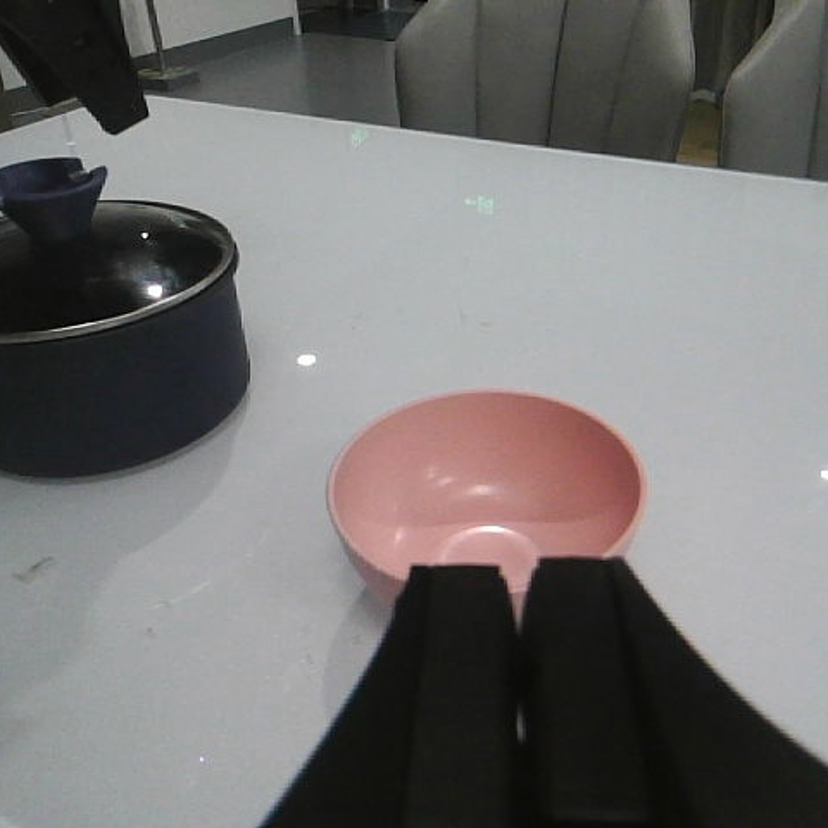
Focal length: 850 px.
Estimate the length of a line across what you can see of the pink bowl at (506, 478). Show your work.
Real size ~ 13.3 cm
Edges: (328, 492), (642, 501)
Size in pixels = sqrt((642 - 328)**2 + (501 - 492)**2) = 314 px
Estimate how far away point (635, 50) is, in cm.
125.8
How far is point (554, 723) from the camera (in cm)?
8.6
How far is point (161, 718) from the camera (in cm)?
33.1
